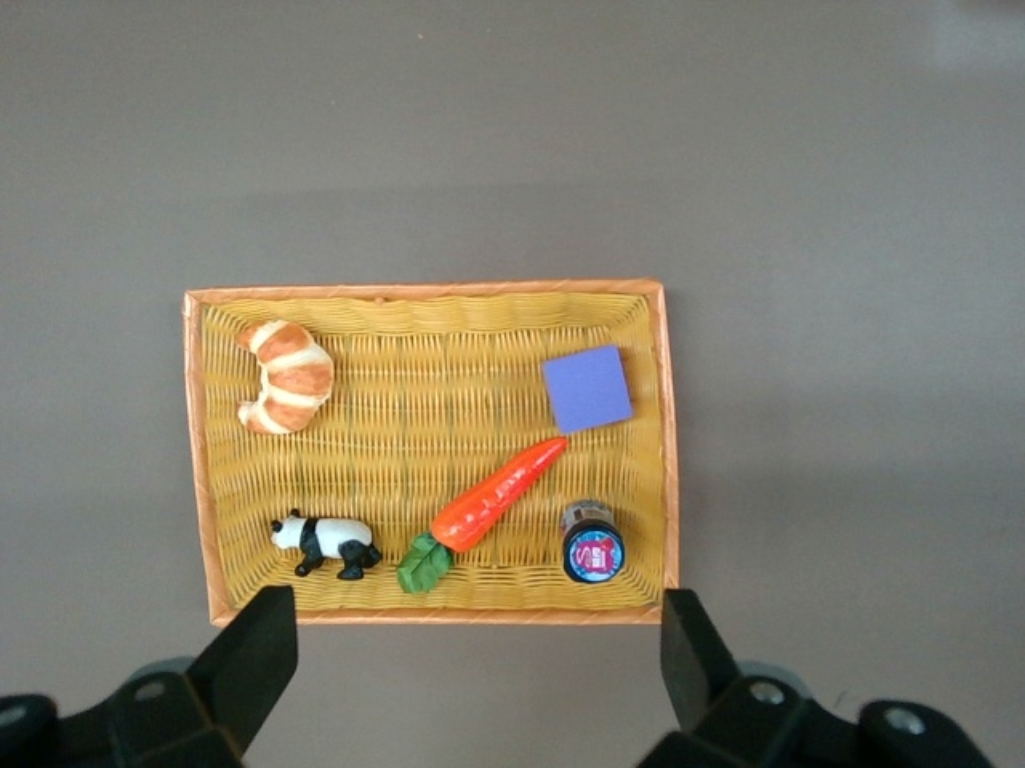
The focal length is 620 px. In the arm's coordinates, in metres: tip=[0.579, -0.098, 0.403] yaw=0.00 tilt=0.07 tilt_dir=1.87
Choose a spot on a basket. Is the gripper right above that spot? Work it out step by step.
Basket: at (439, 396)
Going straight down, the gripper lands at: (516, 450)
Offset right in the image ≈ -0.069 m
Offset up in the image ≈ 0.050 m
Image right, in the arm's axes = (cos(yaw), sin(yaw)) = (cos(0.00), sin(0.00)) = (1.000, 0.000)
Image up, in the arm's axes = (-sin(yaw), cos(yaw)) = (0.000, 1.000)
Move = offset right × image right + offset up × image up = -0.069 × (1.000, 0.000) + 0.050 × (0.000, 1.000) = (-0.069, 0.050) m
Goal = tip + move = (0.579, -0.098) + (-0.069, 0.050) = (0.510, -0.048) m
Distance to move = √((-0.069)² + 0.050²) = 0.085 m
Lined up (within 0.02 m)? 0.085 ≥ 0.02, so no
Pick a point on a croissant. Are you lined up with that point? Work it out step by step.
Croissant: at (297, 368)
Going straight down, the gripper lands at: (516, 450)
Offset right in the image ≈ -0.182 m
Offset up in the image ≈ 0.076 m
Image right, in the arm's axes = (cos(yaw), sin(yaw)) = (cos(0.00), sin(0.00)) = (1.000, 0.000)
Image up, in the arm's axes = (-sin(yaw), cos(yaw)) = (0.000, 1.000)
Move = offset right × image right + offset up × image up = -0.182 × (1.000, 0.000) + 0.076 × (0.000, 1.000) = (-0.182, 0.076) m
Goal = tip + move = (0.579, -0.098) + (-0.182, 0.076) = (0.397, -0.022) m
Distance to move = √((-0.182)² + 0.076²) = 0.197 m
Lined up (within 0.02 m)? 0.197 ≥ 0.02, so no
